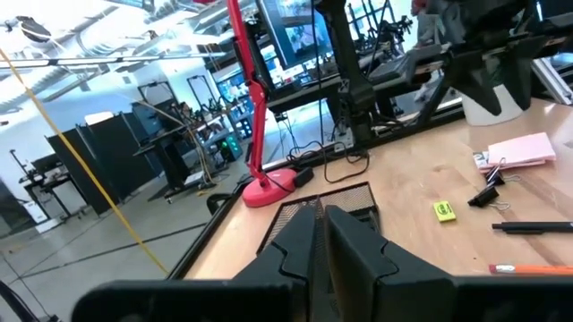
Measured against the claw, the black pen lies right.
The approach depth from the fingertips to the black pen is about 171 millimetres.
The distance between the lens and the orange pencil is 267 millimetres.
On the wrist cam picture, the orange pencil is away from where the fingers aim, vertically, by 127 millimetres down.
